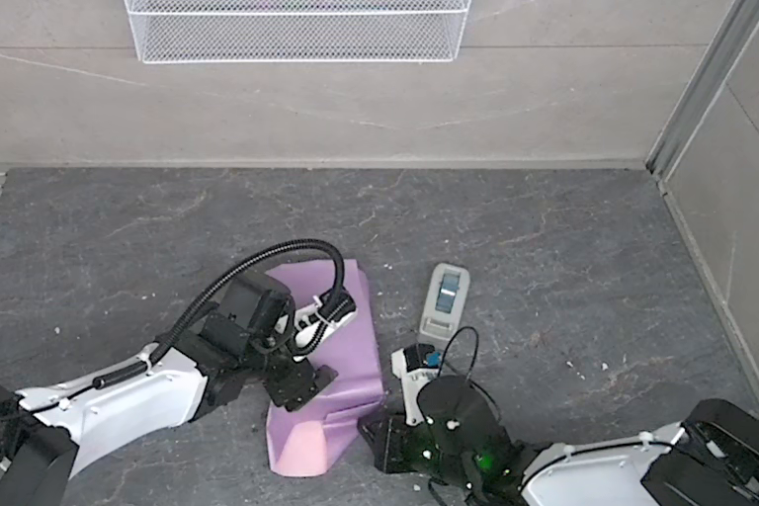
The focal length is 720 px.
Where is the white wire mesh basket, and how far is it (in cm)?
(407, 1), 90.3 cm
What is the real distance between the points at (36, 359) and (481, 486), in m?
0.62
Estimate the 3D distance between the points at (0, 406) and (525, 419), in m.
0.70
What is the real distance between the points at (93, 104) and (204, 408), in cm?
66.0
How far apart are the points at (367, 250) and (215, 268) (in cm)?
23.6
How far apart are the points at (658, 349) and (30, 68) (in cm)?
101.7
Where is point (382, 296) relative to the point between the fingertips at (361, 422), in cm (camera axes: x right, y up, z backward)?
4.8, 14.6, -14.8
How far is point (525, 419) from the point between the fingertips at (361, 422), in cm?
22.2
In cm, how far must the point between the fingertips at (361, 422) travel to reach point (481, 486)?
22.5
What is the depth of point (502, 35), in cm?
105.9
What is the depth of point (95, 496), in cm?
88.0
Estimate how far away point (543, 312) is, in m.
1.05
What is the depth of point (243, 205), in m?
1.19
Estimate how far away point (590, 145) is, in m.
1.24
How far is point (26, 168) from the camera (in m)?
1.24
